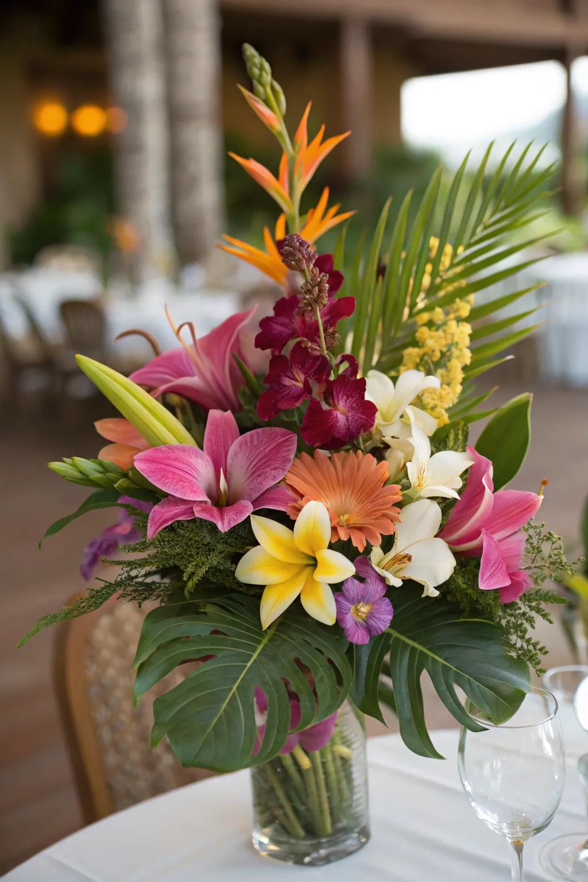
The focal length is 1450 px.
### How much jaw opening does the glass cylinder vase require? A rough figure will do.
around 12 cm

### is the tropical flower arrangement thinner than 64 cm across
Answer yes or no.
yes

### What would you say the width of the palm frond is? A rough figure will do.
around 18 cm

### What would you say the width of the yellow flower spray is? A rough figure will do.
around 5 cm

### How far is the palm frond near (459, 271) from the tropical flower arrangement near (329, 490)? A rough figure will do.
around 34 cm

